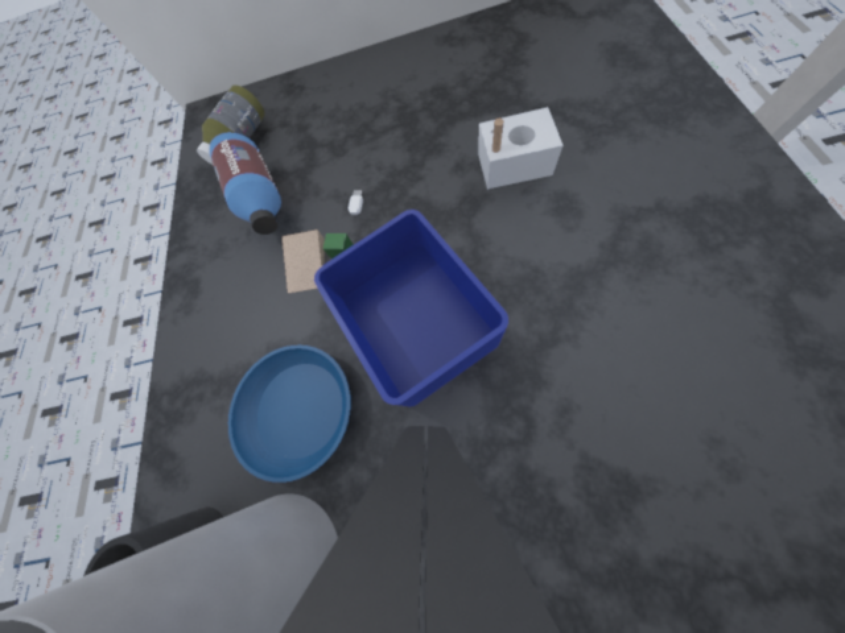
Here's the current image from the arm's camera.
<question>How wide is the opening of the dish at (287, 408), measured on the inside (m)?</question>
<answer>0.126 meters</answer>
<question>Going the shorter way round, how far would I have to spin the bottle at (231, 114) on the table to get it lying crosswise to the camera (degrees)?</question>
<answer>68 deg</answer>
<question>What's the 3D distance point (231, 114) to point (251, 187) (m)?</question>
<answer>0.175 meters</answer>
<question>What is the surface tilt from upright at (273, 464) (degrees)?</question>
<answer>37 deg</answer>
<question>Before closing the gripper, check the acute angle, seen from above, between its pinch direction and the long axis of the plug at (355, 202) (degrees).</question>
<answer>85 deg</answer>
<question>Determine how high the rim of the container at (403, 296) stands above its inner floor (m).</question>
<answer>0.063 meters</answer>
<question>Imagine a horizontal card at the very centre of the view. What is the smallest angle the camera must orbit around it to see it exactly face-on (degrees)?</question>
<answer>21 deg</answer>
